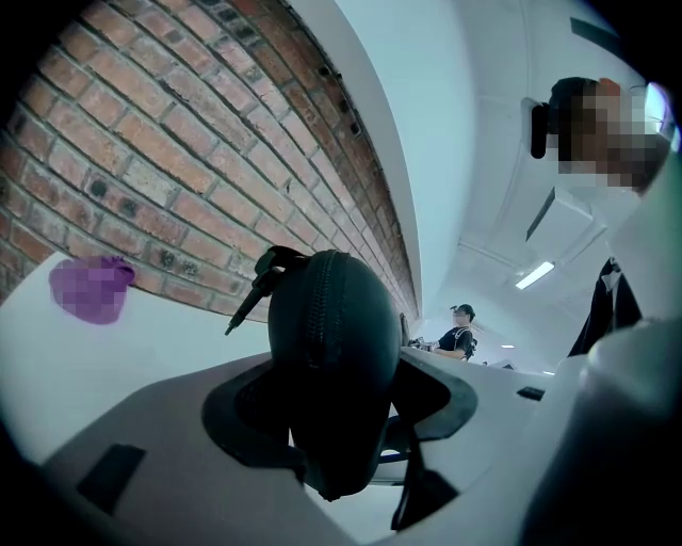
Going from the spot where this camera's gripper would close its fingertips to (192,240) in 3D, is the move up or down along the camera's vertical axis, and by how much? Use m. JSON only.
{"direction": "up", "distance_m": 0.117}

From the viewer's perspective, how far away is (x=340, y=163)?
0.441m

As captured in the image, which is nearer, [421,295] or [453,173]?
[453,173]

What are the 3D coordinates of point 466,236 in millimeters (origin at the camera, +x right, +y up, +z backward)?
(2409, 662, -2582)

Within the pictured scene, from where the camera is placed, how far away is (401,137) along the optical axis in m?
0.356

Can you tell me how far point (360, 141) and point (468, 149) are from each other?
4.118ft

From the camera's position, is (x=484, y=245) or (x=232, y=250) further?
(x=484, y=245)

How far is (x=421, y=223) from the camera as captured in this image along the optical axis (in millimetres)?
725

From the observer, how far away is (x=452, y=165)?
766mm

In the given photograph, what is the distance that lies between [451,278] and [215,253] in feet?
15.679

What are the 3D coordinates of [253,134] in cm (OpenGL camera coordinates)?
(-18.3, 28.7, -25.5)

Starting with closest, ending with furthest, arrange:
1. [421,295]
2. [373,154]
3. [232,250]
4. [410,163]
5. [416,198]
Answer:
[232,250] < [410,163] < [373,154] < [416,198] < [421,295]

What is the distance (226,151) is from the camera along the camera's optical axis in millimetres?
239

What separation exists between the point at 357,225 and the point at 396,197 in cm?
20.8

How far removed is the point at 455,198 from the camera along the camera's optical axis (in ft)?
3.705

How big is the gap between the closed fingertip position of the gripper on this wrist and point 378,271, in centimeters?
87.0

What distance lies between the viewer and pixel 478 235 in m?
2.427

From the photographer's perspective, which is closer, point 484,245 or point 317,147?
point 317,147

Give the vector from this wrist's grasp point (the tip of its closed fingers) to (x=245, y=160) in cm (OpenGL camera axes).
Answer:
(-20.7, 28.8, -16.4)

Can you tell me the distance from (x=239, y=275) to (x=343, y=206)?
391mm

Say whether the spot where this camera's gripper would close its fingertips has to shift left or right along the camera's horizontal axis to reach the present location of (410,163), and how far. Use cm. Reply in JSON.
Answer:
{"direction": "right", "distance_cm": 22.2}

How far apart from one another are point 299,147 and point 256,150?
11.2 centimetres

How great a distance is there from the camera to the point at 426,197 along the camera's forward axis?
2.121 ft

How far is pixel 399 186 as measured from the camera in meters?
0.543

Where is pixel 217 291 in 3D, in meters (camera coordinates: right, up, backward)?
(-0.309, -0.053, -0.350)

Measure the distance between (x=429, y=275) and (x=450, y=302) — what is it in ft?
9.721

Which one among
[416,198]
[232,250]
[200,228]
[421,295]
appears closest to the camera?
[200,228]
